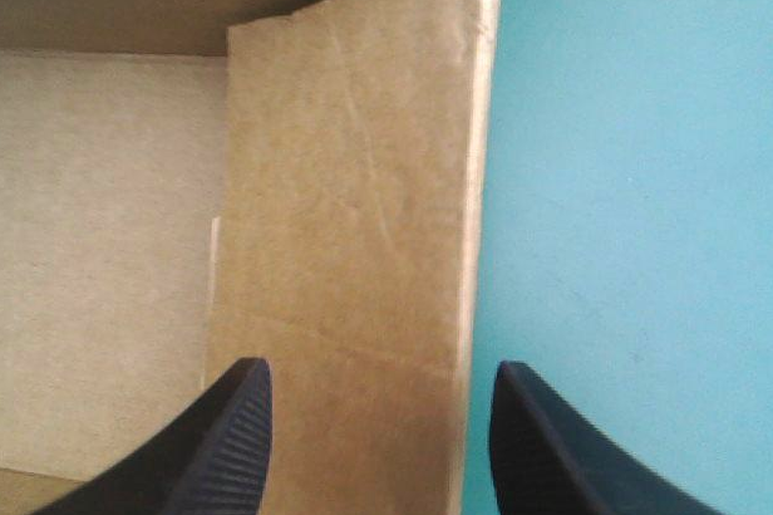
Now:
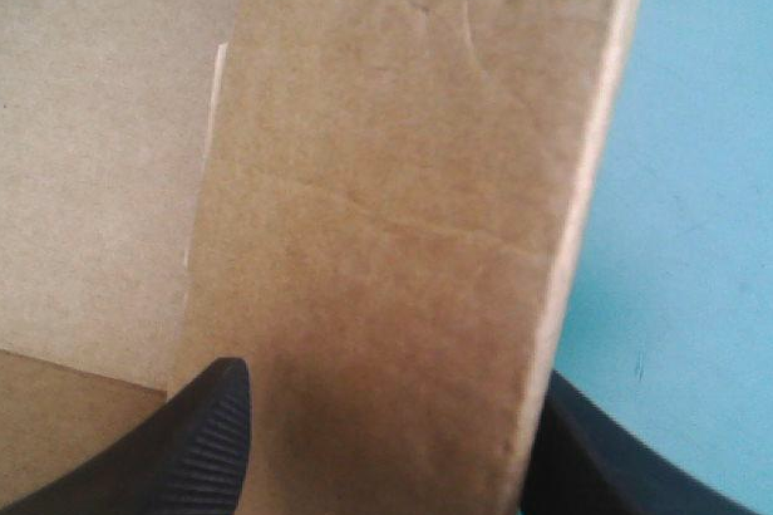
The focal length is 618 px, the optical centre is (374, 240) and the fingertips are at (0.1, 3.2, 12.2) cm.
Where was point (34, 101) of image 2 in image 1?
[59, 258]
